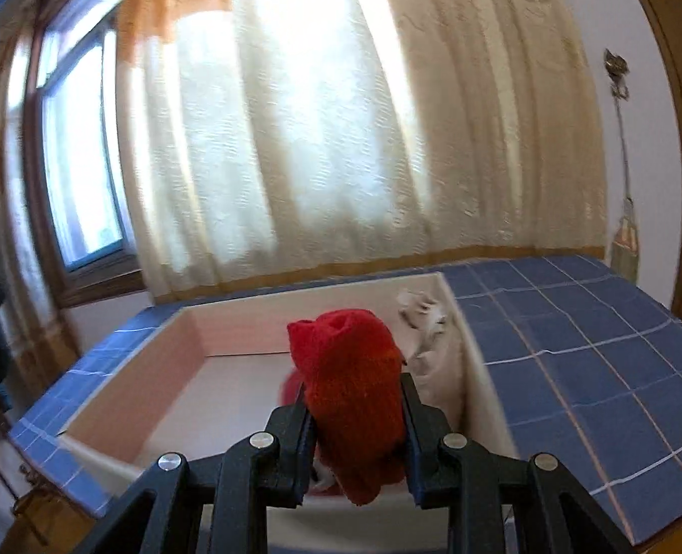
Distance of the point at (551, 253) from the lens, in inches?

21.6 inches

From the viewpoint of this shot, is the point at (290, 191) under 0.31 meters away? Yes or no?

No

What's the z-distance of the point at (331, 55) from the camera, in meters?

0.464 meters

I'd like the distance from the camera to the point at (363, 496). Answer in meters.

0.087 meters

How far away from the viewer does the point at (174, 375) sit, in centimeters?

35.3 centimeters

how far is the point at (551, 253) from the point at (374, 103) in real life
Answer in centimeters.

47.0 centimeters

